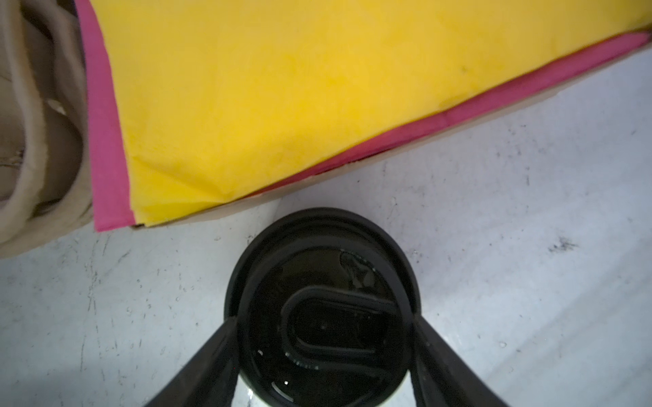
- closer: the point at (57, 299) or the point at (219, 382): the point at (219, 382)
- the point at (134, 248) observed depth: 6 in
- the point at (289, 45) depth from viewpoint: 3 in
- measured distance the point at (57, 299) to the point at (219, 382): 6 in
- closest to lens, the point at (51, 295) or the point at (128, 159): the point at (128, 159)
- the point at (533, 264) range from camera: 5 in
